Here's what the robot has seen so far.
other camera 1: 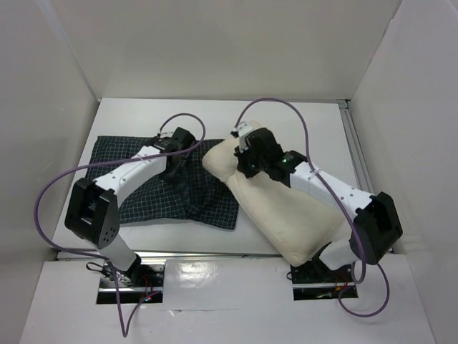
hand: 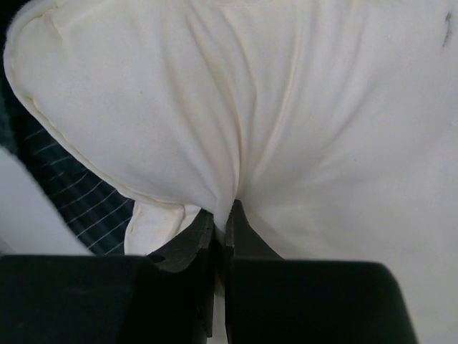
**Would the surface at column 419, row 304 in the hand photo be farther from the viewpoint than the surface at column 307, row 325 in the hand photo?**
Yes

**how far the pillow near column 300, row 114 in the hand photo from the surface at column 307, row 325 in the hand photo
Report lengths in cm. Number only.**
15.5

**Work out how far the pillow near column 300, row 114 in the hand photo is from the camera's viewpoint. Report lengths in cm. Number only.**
17.2

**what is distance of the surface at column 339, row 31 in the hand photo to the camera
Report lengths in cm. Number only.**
17.4

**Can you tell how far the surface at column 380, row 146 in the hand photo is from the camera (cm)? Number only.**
18.9

